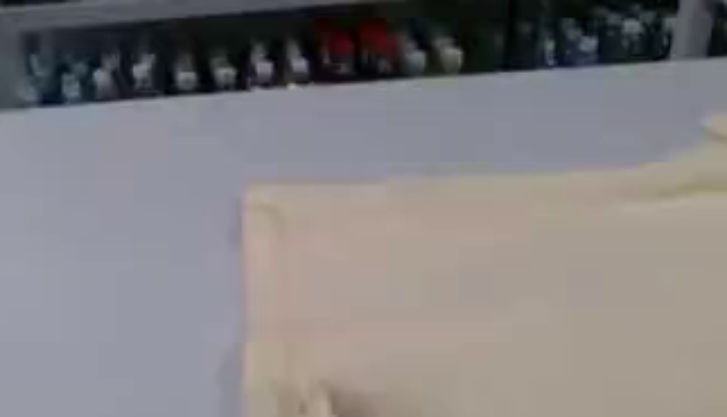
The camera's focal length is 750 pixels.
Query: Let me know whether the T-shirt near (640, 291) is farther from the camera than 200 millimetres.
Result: yes
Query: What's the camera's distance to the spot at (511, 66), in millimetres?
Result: approx. 1389 millimetres
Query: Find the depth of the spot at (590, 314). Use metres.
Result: approx. 0.362 metres
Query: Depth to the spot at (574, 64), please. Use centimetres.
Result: approx. 150.7 centimetres
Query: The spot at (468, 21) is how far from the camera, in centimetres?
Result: approx. 147.1 centimetres
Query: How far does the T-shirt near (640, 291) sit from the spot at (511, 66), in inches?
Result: approx. 41.7 inches
